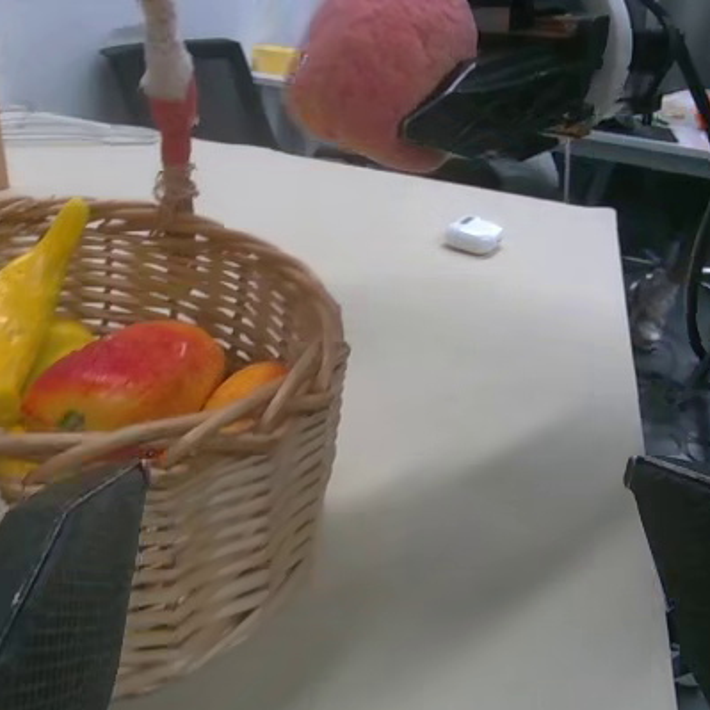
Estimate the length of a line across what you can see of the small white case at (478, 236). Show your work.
Actual size: about 5.2 cm
Endpoints: (445, 230), (501, 241)
Size in pixels = sqrt((501 - 445)^2 + (241 - 230)^2) = 57 px
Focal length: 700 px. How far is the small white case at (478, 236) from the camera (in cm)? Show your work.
Distance = focal length * actual size / size in pixels = 700 * 5.2 / 57 = 63.9 cm
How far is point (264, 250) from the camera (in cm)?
29.6
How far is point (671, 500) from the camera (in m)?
0.091
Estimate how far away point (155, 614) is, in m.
0.194
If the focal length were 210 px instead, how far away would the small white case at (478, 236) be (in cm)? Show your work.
Distance = focal length * actual size / size in pixels = 210 * 5.2 / 57 = 19.2 cm
